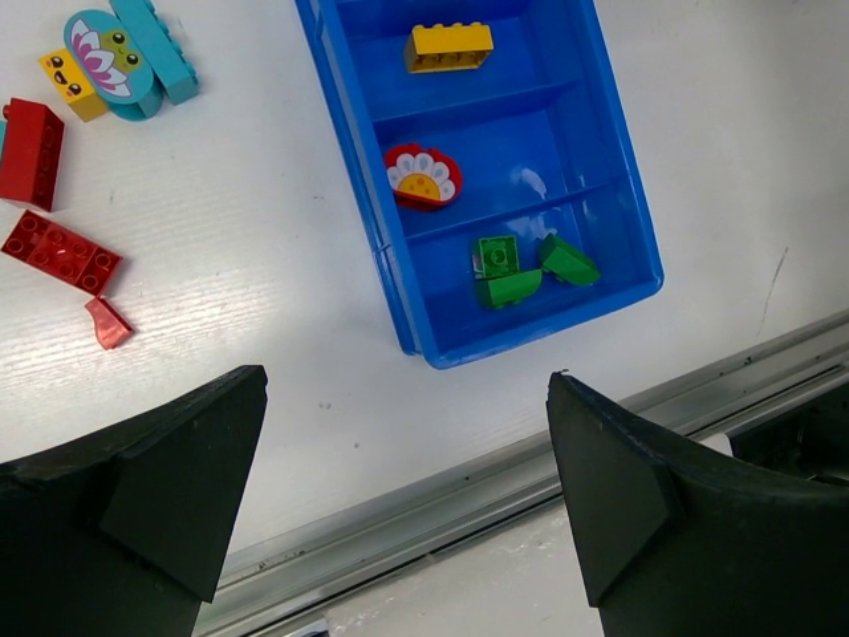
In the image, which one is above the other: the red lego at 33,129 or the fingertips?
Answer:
the red lego at 33,129
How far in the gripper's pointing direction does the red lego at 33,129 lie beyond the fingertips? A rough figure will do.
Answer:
~21 centimetres
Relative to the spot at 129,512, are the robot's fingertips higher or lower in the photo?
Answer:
higher
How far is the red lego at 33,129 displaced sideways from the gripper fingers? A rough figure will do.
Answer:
left by 24 centimetres
